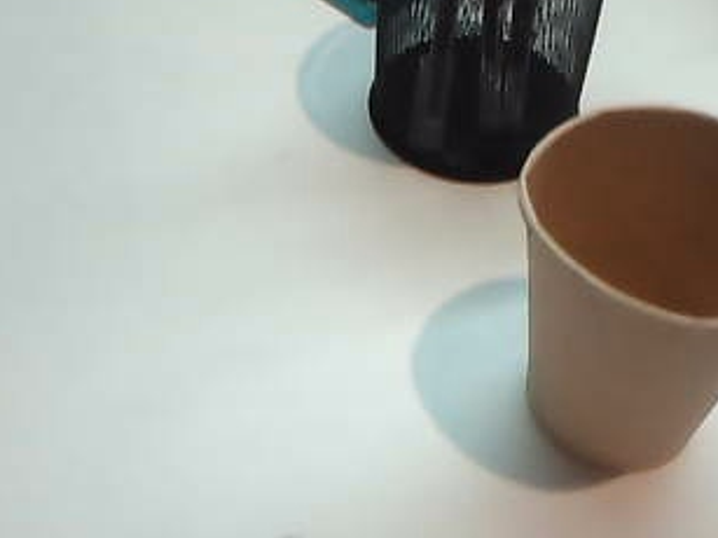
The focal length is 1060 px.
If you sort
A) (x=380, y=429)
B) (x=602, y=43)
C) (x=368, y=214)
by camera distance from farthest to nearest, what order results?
1. (x=602, y=43)
2. (x=368, y=214)
3. (x=380, y=429)

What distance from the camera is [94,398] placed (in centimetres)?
33.6

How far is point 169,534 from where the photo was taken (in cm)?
31.0

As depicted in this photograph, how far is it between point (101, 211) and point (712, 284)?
210 mm

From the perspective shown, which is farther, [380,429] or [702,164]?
[380,429]

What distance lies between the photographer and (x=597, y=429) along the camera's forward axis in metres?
0.30

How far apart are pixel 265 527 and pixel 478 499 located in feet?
0.20

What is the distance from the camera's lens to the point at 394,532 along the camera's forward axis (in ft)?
1.02

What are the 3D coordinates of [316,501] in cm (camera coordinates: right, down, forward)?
(-1.2, 6.7, 31.5)

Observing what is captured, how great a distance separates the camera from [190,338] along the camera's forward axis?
1.148ft

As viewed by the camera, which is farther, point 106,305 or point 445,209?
point 445,209

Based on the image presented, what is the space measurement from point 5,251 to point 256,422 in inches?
4.39

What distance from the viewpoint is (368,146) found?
1.323ft

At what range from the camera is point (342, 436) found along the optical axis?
1.077 feet

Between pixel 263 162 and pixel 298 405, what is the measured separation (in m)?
0.10

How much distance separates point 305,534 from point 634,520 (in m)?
0.09

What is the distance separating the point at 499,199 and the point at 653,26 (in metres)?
0.13

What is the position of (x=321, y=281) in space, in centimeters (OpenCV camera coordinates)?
(-1.3, 0.4, 36.3)

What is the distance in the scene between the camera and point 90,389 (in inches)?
13.32

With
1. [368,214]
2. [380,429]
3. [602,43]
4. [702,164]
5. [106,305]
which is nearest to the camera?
[702,164]

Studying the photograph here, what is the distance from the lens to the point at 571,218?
302 mm

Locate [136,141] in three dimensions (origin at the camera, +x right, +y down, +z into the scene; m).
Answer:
(-0.084, -0.049, 0.405)

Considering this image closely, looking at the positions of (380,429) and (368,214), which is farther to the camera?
(368,214)
